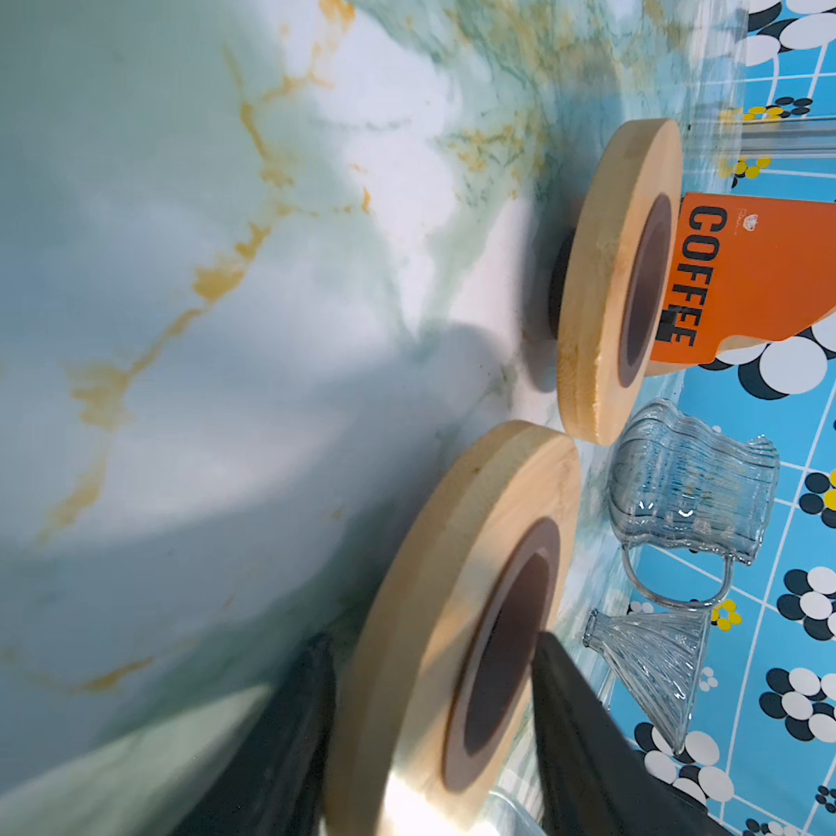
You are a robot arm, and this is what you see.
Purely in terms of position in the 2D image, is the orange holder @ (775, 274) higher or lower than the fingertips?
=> The orange holder @ (775, 274) is higher in the 2D image.
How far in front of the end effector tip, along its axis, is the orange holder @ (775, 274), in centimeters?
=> 23.7cm.
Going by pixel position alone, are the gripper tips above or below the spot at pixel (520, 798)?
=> The gripper tips appear above the spot at pixel (520, 798) in the image.
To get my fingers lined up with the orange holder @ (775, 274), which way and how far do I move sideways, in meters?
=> Probably 0.226m right.
